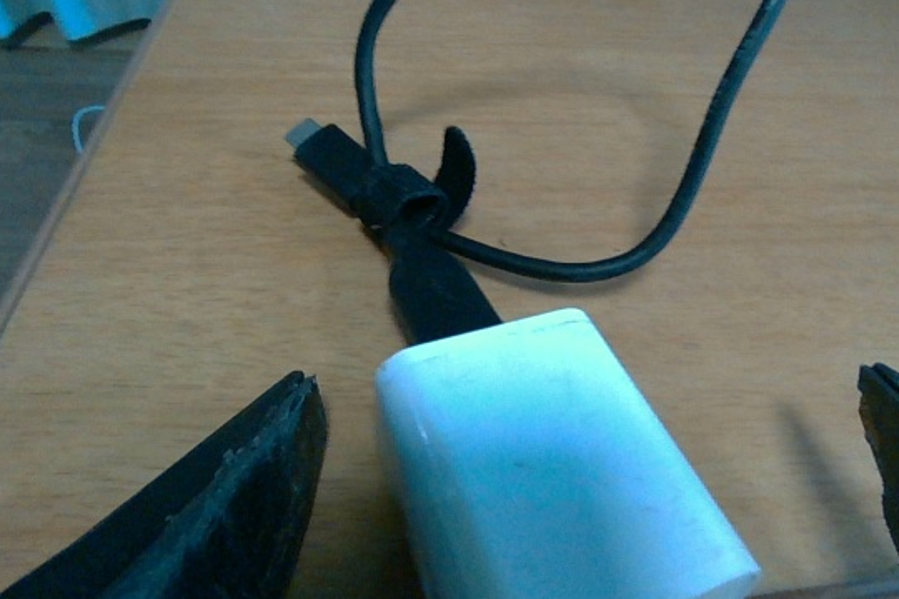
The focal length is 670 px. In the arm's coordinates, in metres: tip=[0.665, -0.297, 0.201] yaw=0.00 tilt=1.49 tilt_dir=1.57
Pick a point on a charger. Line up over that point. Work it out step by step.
Charger: pixel (551, 496)
Where the gripper would land: (576, 405)
Offset right in the image ≈ -0.004 m
Offset up in the image ≈ -0.019 m
Image right, in the arm's axes = (cos(yaw), sin(yaw)) = (cos(0.00), sin(0.00)) = (1.000, 0.000)
Image up, in the arm's axes = (-sin(yaw), cos(yaw)) = (0.000, 1.000)
Move = offset right × image right + offset up × image up = -0.004 × (1.000, 0.000) + (-0.019) × (0.000, 1.000) = (-0.004, -0.019) m
Goal = tip + move = (0.665, -0.297) + (-0.004, -0.019) = (0.661, -0.316) m
Length of the move = √((-0.004)² + (-0.019)²) = 0.019 m
Lined up to begin with (within 0.02 m)? 0.019 < 0.02, so yes
